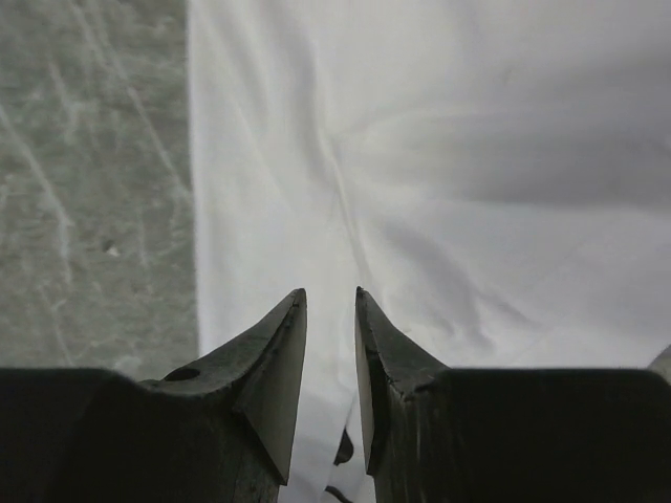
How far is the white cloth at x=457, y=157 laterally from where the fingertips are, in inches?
Roughly 2.1 inches to the right.
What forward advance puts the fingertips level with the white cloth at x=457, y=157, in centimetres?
Roughly 6.2 centimetres ahead of the tips.
